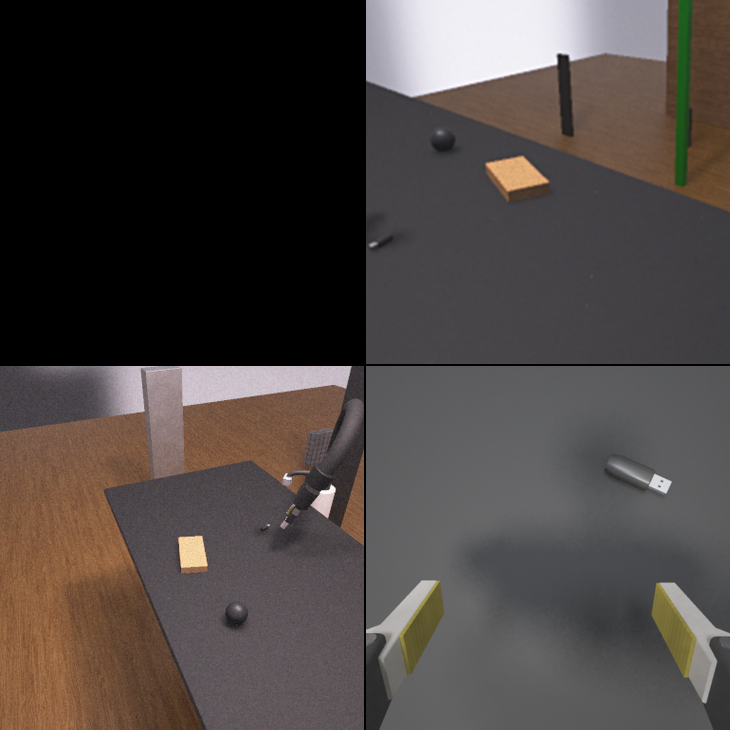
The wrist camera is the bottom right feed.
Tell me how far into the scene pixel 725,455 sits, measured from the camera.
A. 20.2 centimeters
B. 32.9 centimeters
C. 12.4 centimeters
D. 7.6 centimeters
A. 20.2 centimeters
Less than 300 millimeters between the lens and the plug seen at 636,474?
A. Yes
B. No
A. Yes
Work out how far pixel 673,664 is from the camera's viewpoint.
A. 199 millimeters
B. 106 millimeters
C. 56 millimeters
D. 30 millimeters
A. 199 millimeters
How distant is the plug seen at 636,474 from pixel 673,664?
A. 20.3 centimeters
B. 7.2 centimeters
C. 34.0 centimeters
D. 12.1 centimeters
D. 12.1 centimeters
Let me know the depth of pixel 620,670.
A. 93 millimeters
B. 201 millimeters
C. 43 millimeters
B. 201 millimeters
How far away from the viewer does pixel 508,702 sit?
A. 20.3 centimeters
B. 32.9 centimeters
A. 20.3 centimeters
